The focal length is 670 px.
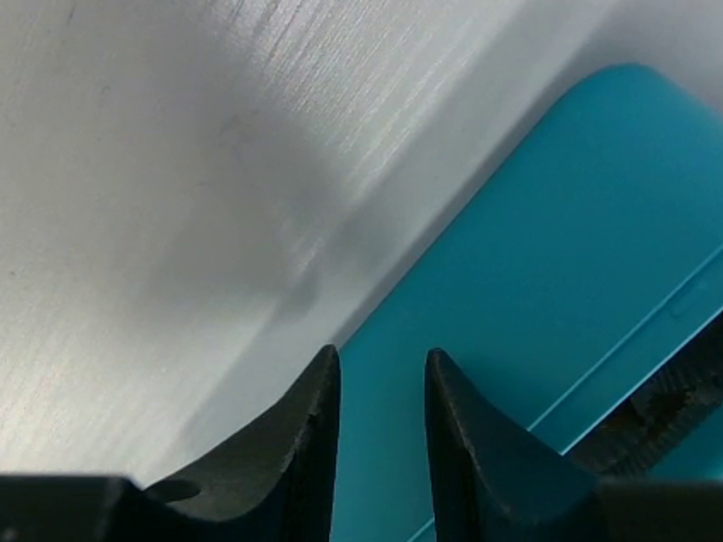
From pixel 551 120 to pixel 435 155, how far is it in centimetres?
2.8

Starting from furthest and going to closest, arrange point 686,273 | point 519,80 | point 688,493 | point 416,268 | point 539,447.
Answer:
point 416,268, point 519,80, point 686,273, point 539,447, point 688,493

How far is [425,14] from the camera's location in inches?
4.77

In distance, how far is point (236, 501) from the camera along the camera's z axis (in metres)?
0.070

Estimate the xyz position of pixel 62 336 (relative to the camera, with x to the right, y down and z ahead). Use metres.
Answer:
(-0.059, 0.013, 0.135)

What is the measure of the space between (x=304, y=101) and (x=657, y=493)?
0.102 meters

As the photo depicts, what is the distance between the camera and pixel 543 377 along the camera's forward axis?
131mm

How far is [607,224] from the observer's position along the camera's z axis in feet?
0.431

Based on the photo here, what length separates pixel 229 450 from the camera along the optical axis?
0.298 ft

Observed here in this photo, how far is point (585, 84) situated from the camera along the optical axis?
0.147 meters

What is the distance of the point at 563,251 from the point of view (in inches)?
5.37

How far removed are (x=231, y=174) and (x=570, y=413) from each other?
0.079m

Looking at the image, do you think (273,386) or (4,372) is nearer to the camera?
(4,372)

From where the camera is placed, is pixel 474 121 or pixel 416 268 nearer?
pixel 474 121

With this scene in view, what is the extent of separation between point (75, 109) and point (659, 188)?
10.4 cm

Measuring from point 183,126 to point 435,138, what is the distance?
0.053 m

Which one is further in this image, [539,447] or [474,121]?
[474,121]

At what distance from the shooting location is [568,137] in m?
0.144

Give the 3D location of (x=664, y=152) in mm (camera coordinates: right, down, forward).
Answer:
(60, -23, 129)

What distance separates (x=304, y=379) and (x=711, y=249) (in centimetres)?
7.8

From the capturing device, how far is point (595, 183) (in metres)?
0.136

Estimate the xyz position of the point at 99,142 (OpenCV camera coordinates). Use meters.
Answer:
(-0.043, -0.021, 0.112)

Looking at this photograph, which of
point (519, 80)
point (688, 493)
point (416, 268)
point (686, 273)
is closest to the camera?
point (688, 493)
